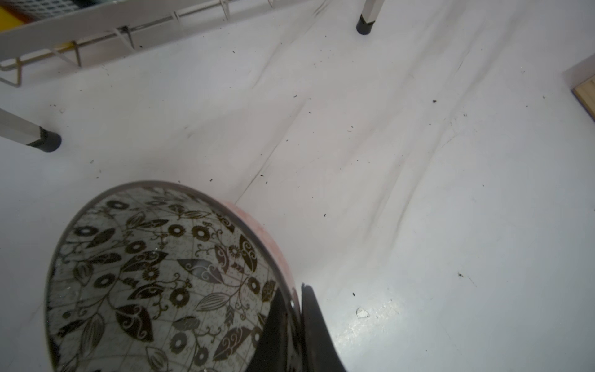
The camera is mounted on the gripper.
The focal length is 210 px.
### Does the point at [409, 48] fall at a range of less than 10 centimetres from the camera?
No.

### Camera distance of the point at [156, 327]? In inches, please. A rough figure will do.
About 5 inches.

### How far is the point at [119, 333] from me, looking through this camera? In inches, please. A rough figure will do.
About 4 inches.

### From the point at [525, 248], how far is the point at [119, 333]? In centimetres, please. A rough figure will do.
About 32 centimetres.

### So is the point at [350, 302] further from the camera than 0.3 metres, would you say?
No.

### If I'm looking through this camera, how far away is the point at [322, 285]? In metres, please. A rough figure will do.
About 0.17 metres.

